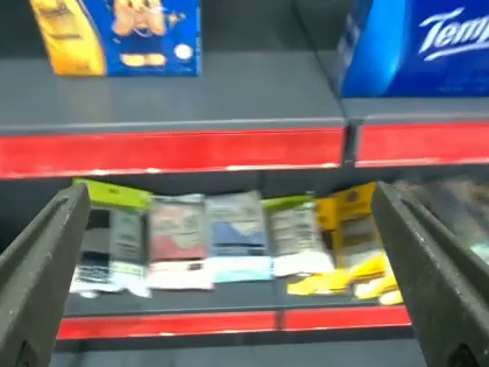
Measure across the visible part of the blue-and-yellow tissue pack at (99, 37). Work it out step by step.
Physical span ≈ 16.2 cm
Endpoints: (43, 37), (199, 37)
Span in pixels = 199 - 43 = 156 px
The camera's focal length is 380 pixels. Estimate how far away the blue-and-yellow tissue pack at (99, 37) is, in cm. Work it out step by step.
Depth = focal length * physical span / span in pixels = 380 * 16.2 / 156 = 39.5 cm
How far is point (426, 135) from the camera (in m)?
0.393
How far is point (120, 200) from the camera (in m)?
0.800
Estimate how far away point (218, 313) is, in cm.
72.2
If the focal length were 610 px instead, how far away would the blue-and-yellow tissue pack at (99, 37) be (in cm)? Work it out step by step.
Depth = focal length * physical span / span in pixels = 610 * 16.2 / 156 = 63.3 cm
